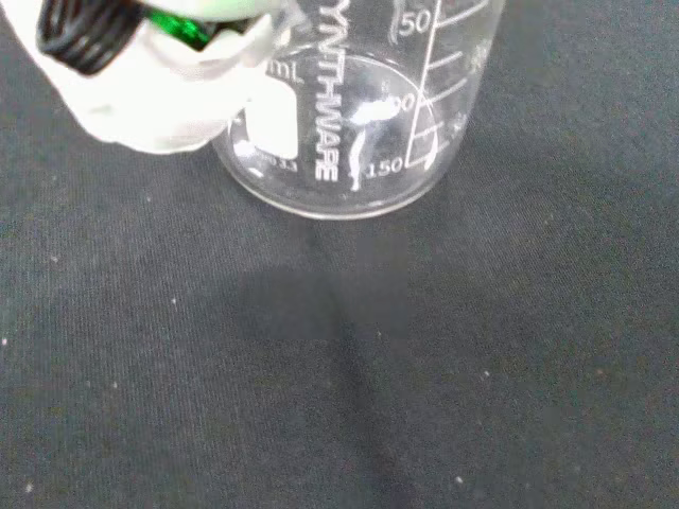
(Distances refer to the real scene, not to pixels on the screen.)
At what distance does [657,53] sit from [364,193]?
5.60 inches

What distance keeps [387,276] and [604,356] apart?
56 mm

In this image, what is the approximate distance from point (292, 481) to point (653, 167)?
0.148m

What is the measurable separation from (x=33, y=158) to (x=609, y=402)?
0.524 ft

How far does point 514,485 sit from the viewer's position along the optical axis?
137 millimetres

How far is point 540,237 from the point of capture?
0.180 m

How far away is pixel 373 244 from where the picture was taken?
0.172 m

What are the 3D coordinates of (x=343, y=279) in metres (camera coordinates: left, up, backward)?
(0.000, -0.006, -0.163)

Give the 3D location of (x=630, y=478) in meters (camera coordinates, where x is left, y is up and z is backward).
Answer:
(-0.062, -0.048, -0.140)

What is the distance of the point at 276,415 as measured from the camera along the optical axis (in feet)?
0.467

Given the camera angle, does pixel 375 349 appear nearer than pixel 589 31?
Yes

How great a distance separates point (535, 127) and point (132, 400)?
145 mm

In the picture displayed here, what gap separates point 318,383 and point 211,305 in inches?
1.30

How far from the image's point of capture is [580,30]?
9.64 inches

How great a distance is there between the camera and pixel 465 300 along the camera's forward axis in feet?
0.536

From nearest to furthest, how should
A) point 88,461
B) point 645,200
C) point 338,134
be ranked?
1. point 88,461
2. point 338,134
3. point 645,200

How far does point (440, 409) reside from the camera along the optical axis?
5.69 inches

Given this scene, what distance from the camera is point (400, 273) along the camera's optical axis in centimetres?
16.6

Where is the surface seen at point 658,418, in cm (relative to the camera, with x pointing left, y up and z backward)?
(-7.2, -3.7, -15.0)

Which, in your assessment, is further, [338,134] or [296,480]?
[338,134]

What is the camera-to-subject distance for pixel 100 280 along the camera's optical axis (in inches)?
6.23

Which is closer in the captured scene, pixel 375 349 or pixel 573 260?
pixel 375 349

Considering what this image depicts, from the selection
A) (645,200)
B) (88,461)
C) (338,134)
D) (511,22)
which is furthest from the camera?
(511,22)
